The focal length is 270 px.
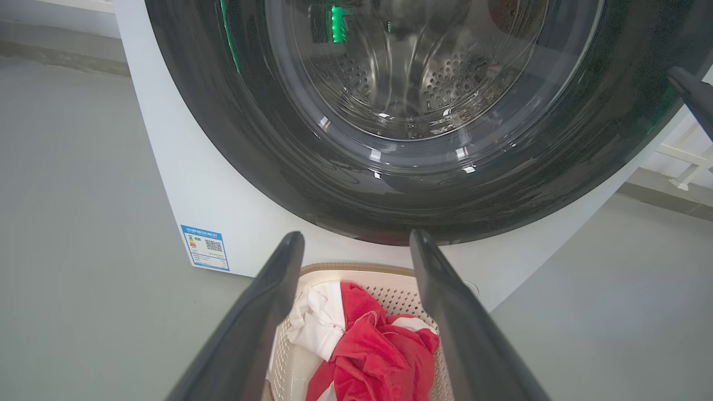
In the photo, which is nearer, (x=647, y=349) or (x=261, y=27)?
(x=261, y=27)

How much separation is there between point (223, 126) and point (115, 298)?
430mm

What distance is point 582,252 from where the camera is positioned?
779 mm

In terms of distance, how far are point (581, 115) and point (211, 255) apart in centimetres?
56.8

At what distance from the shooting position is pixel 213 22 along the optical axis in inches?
9.14

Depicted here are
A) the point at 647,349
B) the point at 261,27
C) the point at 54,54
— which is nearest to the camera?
the point at 261,27

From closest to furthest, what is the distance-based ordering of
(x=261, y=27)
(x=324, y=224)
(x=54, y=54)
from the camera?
(x=261, y=27) < (x=324, y=224) < (x=54, y=54)

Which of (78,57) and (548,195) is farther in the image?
(78,57)

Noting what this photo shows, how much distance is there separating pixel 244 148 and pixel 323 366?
337 millimetres

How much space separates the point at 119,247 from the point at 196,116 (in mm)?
452

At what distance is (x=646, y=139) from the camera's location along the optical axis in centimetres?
24.4

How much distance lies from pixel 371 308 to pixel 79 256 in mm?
573

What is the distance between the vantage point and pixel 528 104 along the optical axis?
283mm

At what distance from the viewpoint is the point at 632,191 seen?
3.529ft

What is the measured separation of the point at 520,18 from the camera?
24.2 cm

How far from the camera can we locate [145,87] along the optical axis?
0.984 ft

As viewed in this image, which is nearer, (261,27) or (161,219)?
(261,27)

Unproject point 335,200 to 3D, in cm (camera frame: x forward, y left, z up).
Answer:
(33.6, 2.3, -1.1)

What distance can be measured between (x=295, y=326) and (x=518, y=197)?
366 millimetres

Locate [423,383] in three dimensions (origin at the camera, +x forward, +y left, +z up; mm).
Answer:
(337, -87, -241)

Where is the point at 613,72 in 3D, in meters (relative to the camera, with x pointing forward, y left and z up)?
(0.226, -0.225, 0.104)

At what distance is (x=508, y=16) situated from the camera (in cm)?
24.5

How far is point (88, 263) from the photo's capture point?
506 mm
